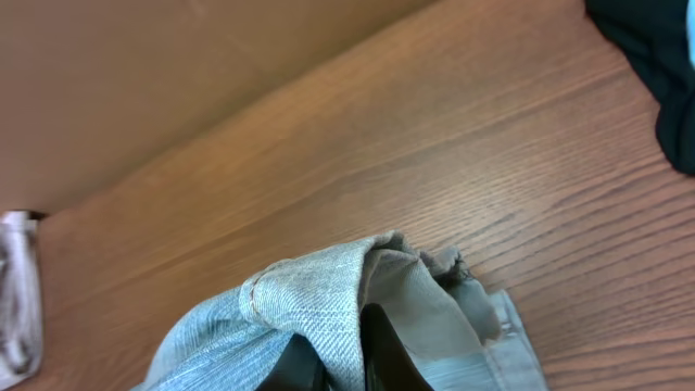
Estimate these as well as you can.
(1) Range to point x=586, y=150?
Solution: 30.5 centimeters
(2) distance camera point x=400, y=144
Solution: 37.3 centimeters
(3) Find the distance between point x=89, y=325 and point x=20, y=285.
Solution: 16.5 centimeters
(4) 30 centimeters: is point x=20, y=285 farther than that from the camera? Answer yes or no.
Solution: Yes
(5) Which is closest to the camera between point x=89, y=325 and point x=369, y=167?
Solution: Point x=369, y=167
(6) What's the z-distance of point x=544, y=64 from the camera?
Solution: 33.5 centimeters
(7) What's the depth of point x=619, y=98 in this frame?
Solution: 30.5 centimeters
